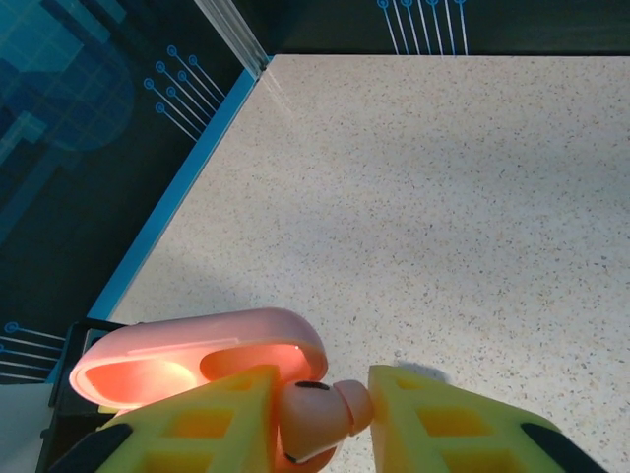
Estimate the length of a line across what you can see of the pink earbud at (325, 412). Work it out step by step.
Physical size ≈ 1.4 cm
Edge pixels: (324, 384), (327, 451)
Size in the image = √((327 − 324)² + (451 − 384)²) = 67 px
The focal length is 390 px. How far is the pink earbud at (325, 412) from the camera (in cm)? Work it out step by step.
Depth = focal length × physical size ÷ size in the image = 390 × 1.4 ÷ 67 = 8.1 cm
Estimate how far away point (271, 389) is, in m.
0.080
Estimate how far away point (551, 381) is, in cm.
34.2
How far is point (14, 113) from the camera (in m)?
0.524
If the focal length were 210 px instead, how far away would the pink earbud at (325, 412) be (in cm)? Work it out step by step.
Depth = focal length × physical size ÷ size in the image = 210 × 1.4 ÷ 67 = 4.4 cm
